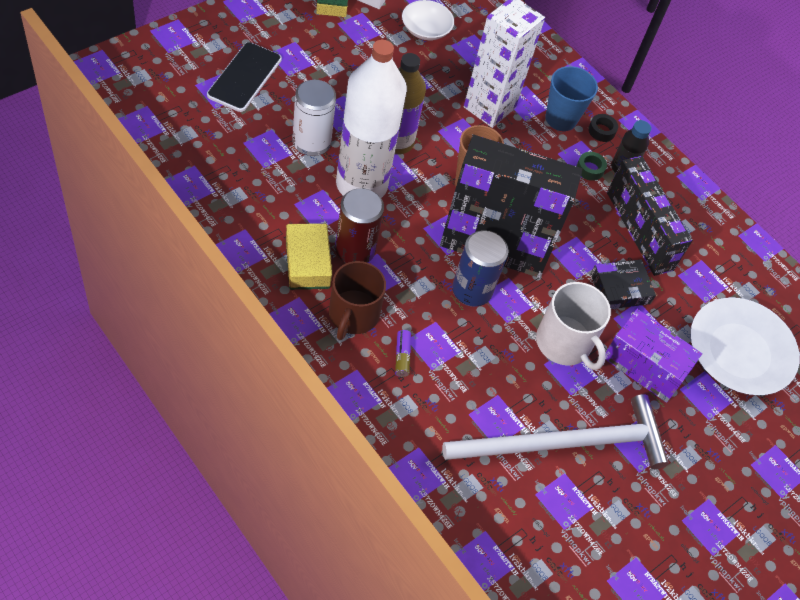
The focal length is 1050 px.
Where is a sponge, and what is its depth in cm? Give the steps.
Location: (308, 256)
Endpoints: (307, 224), (310, 288)
Apparent span = sqrt((310 - 307)**2 + (288 - 224)**2) = 64 px
Physical span ~ 10.4 cm
Distance from the camera = focal length * physical span / apparent span = 1050 * 10.4 / 64 = 170.6 cm
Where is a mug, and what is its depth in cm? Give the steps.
Location: (578, 315)
Endpoints: (567, 364), (580, 282)
Apparent span = sqrt((580 - 567)**2 + (364 - 282)**2) = 83 px
Physical span ~ 12.7 cm
Distance from the camera = focal length * physical span / apparent span = 1050 * 12.7 / 83 = 160.7 cm
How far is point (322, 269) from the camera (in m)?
1.607
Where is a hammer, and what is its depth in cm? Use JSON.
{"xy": [572, 439], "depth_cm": 152.6}
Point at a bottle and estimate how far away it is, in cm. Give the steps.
Location: (371, 122)
Endpoints: (344, 115), (399, 122)
Apparent span = sqrt((399 - 344)**2 + (122 - 115)**2) = 55 px
Physical span ~ 8.5 cm
Distance from the camera = focal length * physical span / apparent span = 1050 * 8.5 / 55 = 162.3 cm
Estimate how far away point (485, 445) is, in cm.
150.1
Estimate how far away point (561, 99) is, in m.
1.804
